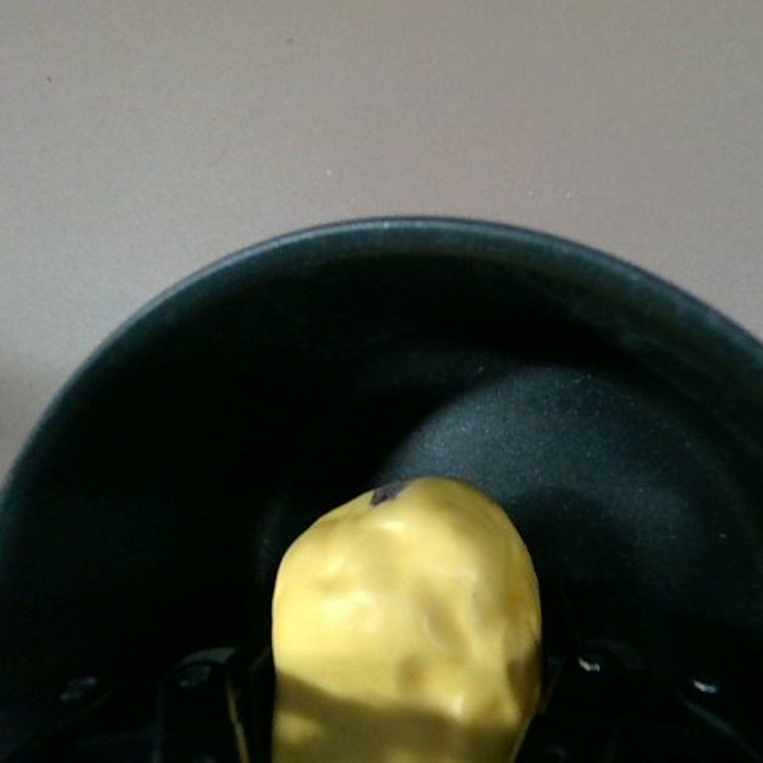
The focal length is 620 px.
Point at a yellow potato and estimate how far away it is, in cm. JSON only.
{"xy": [406, 611], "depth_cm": 11.9}
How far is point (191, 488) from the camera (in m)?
0.151
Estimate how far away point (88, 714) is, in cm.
10.0
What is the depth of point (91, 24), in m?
0.233
